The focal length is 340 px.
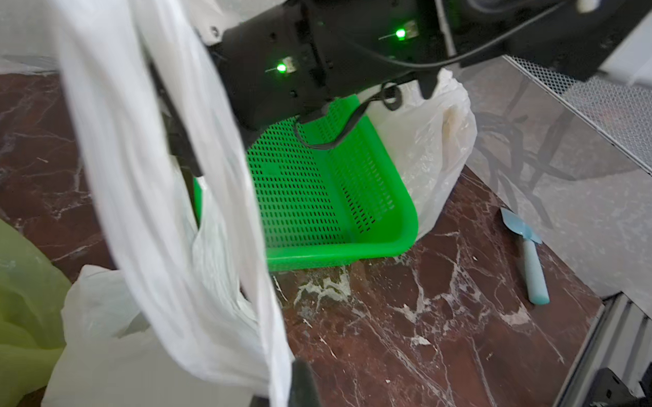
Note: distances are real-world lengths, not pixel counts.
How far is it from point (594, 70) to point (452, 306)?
407mm

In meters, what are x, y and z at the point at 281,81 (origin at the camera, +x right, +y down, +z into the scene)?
(-0.024, -0.060, 0.175)

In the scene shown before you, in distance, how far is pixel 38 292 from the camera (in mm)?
233

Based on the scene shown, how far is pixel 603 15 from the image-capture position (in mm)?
140

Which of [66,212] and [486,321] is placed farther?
[486,321]

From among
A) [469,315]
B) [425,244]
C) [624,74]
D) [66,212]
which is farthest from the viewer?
[425,244]

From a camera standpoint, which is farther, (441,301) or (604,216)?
(604,216)

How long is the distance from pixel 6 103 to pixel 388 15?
493 mm

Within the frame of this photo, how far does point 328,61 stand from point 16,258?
254 millimetres

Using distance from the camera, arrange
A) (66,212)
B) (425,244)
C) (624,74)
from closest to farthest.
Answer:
(624,74), (66,212), (425,244)

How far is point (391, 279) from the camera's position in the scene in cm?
49.7

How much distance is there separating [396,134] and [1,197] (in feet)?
1.55

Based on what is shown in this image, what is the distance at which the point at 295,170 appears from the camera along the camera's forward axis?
0.53 metres

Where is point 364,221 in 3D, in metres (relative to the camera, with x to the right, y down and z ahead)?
(0.051, 0.022, 0.496)

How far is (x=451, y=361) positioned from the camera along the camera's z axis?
1.510 feet

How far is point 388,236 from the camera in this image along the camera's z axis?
444 millimetres

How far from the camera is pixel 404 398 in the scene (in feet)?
1.33

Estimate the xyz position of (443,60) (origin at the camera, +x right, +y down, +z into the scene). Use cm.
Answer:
(5.1, -6.0, 15.8)

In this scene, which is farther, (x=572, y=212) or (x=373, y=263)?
(x=572, y=212)

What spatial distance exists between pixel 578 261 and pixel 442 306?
418mm

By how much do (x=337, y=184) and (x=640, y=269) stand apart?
575 millimetres

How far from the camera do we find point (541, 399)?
0.49 m

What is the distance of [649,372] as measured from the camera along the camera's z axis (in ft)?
1.46
